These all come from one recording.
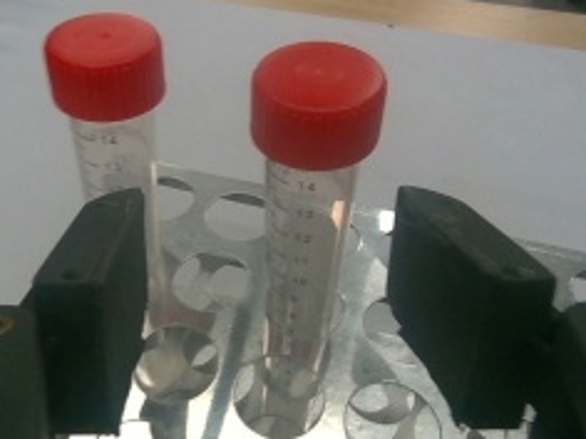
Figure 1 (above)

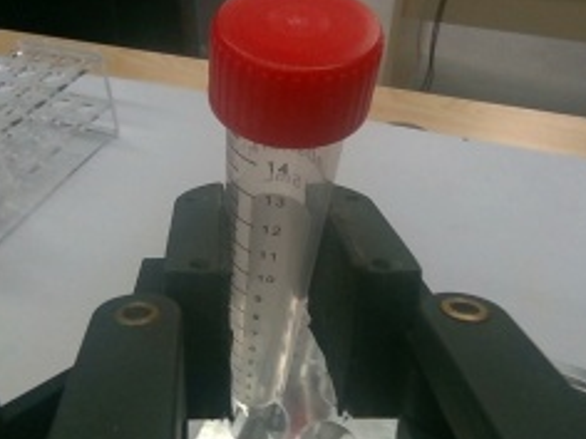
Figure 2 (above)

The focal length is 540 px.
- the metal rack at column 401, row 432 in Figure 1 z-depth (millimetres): 108
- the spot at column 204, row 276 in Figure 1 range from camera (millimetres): 132
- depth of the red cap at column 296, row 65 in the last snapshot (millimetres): 58
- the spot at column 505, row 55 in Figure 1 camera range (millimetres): 361
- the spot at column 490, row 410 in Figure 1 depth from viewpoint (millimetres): 80
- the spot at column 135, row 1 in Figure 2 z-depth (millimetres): 1539
